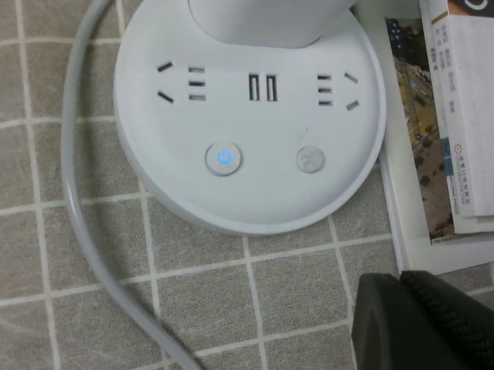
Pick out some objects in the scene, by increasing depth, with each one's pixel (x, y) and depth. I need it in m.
white round power strip: [229, 139], 0.207 m
magazine: [407, 38], 0.271 m

